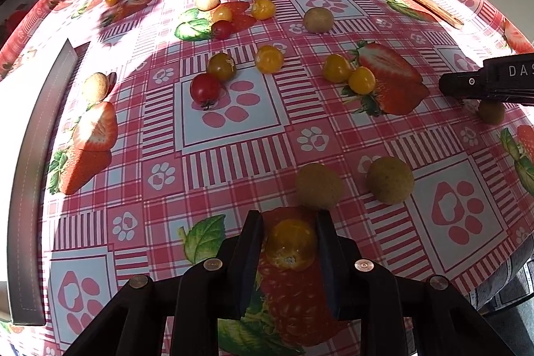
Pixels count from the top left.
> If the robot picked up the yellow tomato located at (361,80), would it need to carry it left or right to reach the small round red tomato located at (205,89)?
left
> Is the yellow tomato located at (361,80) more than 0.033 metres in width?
nope
